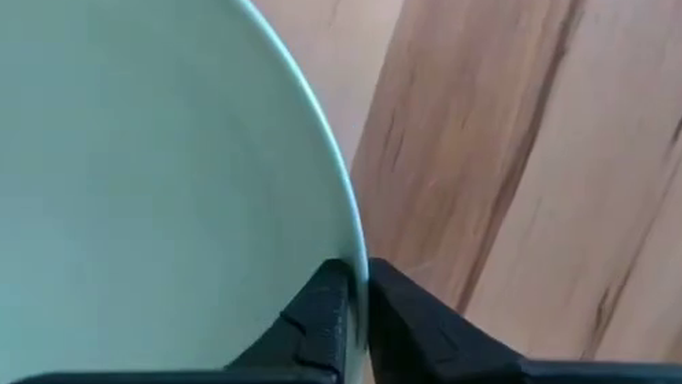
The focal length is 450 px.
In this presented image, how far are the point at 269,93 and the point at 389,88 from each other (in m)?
0.033

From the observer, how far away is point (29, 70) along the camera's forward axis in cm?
11.8

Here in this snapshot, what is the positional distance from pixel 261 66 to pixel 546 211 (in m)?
0.086

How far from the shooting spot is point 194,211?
0.419ft

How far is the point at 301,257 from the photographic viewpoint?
0.120m

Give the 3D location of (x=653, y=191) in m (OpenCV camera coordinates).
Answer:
(0.082, 0.000, 0.122)

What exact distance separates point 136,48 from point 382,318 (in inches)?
3.64

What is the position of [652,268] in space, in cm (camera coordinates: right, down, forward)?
(8.5, 2.1, 12.6)

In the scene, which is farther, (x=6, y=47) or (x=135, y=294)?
(x=135, y=294)

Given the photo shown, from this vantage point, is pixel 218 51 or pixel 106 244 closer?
pixel 218 51

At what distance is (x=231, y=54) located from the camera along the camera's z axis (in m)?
0.111

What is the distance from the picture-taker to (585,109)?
11.9cm

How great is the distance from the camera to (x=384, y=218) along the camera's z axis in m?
0.130

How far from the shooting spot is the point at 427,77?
12.1 cm

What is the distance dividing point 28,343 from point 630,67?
7.70 inches

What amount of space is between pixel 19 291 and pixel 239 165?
0.087 metres

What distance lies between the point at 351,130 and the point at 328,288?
0.054m

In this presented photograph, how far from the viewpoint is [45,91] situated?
0.393 feet

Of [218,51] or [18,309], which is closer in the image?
[218,51]

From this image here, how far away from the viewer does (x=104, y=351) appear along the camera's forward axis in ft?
0.456

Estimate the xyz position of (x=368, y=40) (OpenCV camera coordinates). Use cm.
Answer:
(0.7, -4.0, 12.0)
